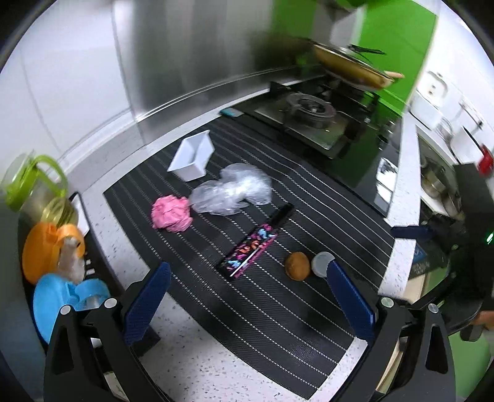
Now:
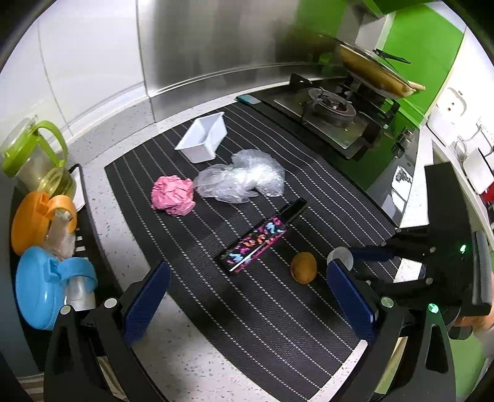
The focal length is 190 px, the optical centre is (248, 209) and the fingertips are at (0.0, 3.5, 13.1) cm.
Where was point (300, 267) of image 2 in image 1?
[294, 266]
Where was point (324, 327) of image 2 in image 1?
[324, 318]
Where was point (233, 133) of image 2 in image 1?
[220, 148]
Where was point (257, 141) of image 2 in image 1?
[243, 153]
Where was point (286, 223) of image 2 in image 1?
[276, 228]
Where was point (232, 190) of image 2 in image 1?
[224, 203]
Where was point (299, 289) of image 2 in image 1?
[296, 287]
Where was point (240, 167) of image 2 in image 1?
[228, 181]
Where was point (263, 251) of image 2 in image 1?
[258, 255]
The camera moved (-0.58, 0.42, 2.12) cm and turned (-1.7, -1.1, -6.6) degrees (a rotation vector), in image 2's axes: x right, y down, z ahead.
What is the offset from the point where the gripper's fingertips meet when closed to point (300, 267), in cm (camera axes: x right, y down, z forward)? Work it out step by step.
Same point in image 1: (294, 266)
Lens distortion: small
Corrected for the turn = (294, 266) rotated by (1.7, 1.1, 6.6) degrees = (291, 265)
Disparity in x = 291 − 300 = -9 px, too small to triangulate
Depth by eye ≈ 19.3 cm
Right of the camera ≈ 5.5 cm
Down from the camera ≈ 6.3 cm
Offset = (right, down, depth) − fingertips = (5.5, 6.3, 19.3) − (0.0, 3.5, 13.1) = (5.5, 2.8, 6.2) cm
Is that point where the fingertips would close? no
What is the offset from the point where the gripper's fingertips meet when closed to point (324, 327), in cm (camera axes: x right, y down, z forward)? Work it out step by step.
Same point in image 1: (324, 318)
Lens distortion: too large to triangulate
Depth by eye ≈ 17.1 cm
Right of the camera ≈ 8.5 cm
Down from the camera ≈ 13.2 cm
Offset = (right, down, depth) − fingertips = (8.5, 13.2, 17.1) − (0.0, 3.5, 13.1) = (8.5, 9.7, 4.0) cm
Is that point where the fingertips would close? no
